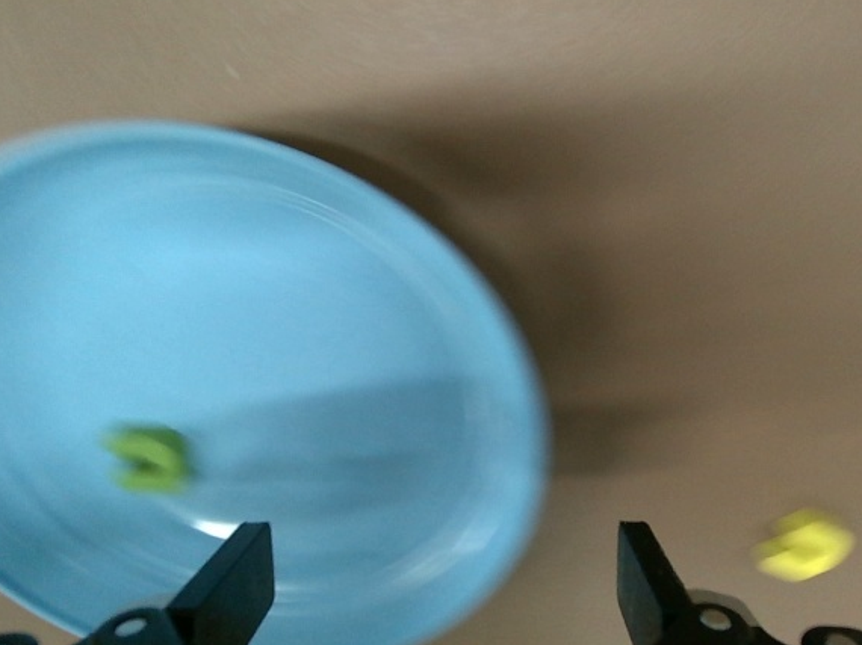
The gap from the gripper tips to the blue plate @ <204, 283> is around 10.5cm.
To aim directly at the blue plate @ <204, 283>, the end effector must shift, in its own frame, up.
